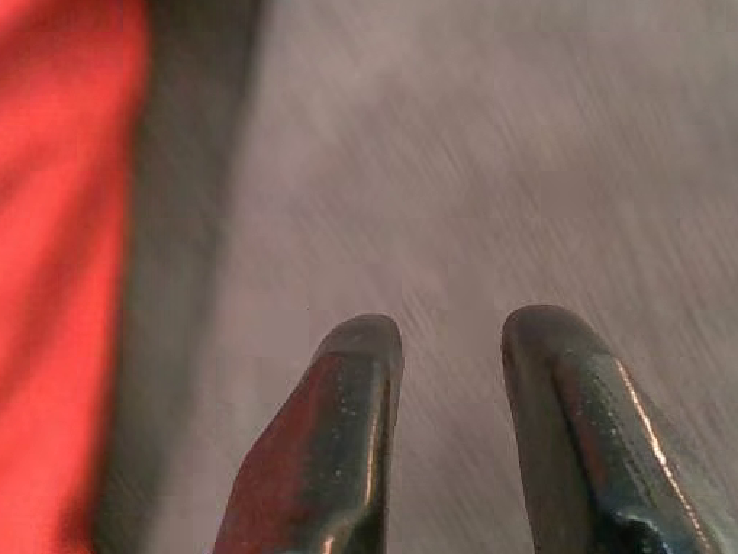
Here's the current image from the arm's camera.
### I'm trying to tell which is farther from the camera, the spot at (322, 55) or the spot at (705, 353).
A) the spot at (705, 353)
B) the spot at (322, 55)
B

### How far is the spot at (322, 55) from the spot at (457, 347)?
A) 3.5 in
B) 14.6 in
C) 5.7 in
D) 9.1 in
C

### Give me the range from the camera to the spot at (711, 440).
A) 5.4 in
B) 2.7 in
A

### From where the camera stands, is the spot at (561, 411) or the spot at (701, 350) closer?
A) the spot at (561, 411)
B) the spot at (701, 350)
A

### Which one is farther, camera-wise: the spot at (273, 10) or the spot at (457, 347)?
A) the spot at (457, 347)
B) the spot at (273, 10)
B

